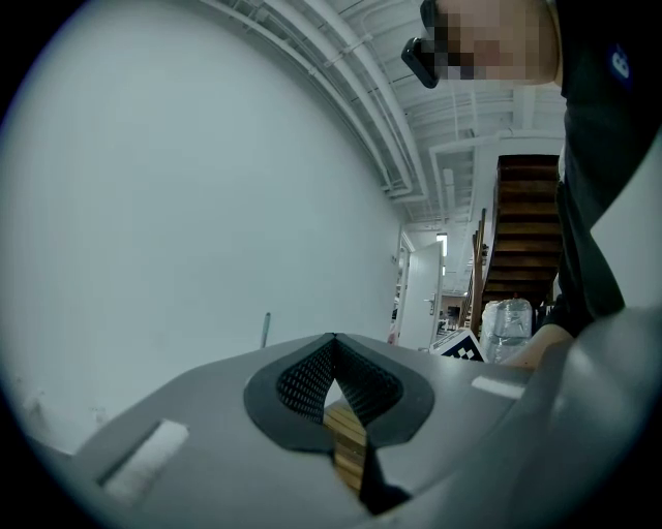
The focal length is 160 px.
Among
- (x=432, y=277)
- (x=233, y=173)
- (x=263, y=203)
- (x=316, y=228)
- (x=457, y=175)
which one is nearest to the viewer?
(x=233, y=173)

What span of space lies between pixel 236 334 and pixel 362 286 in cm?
101.6

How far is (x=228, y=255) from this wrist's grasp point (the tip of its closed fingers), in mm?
604

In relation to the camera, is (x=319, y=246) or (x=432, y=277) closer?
(x=319, y=246)

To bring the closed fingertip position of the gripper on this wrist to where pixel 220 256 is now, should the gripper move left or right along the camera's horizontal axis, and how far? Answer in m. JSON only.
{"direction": "left", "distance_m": 0.432}

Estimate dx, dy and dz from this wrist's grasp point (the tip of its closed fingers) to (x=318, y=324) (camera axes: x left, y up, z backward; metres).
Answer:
(0.096, -0.349, -0.810)

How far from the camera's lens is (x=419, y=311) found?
7.069 ft

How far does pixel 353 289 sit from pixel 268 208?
0.857 metres

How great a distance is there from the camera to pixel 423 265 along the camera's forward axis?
93.01 inches

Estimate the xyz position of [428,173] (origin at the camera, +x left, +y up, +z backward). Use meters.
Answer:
(-1.161, 1.052, -1.561)

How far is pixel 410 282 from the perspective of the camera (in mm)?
2610

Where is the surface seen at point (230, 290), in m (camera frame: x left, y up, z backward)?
(0.404, -0.122, -0.548)

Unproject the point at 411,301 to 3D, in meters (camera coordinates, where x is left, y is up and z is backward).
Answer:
(-1.339, -0.700, -2.440)

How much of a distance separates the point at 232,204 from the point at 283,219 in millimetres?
253

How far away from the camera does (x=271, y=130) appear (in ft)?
2.069

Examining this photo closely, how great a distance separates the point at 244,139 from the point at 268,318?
82.9 centimetres

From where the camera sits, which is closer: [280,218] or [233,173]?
[233,173]

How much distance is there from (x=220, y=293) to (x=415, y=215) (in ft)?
8.715

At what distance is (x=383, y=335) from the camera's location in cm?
176.2

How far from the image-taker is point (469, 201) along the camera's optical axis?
1.723 metres

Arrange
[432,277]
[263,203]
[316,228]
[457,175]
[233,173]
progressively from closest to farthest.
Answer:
1. [233,173]
2. [263,203]
3. [316,228]
4. [457,175]
5. [432,277]

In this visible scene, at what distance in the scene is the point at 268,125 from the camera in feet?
2.010

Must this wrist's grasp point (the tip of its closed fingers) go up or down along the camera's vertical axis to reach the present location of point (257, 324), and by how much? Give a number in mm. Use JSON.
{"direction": "down", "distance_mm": 238}

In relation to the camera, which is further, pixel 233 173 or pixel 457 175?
pixel 457 175

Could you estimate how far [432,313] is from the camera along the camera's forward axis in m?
1.879

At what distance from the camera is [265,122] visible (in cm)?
59.8

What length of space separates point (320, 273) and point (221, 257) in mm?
542
